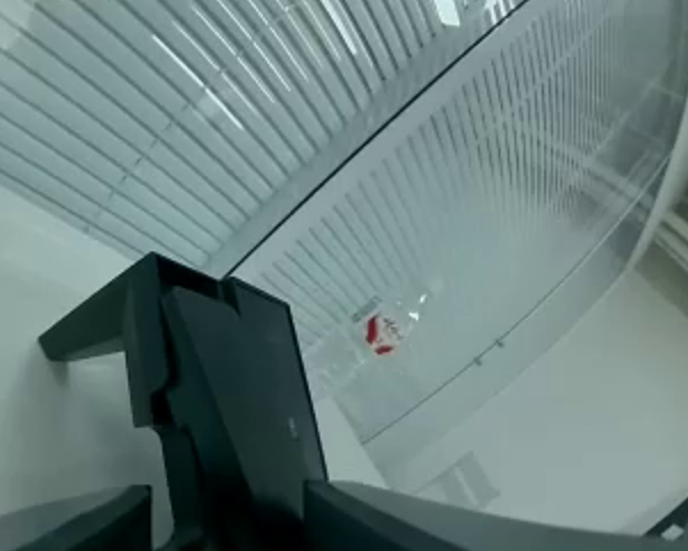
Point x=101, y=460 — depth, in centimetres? 12.4cm
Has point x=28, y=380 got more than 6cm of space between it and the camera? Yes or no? yes
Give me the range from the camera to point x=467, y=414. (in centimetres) 194.5cm
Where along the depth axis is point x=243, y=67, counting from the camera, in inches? 12.0in
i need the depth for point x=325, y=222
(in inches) 19.5in
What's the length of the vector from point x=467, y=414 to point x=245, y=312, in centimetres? 208.7cm
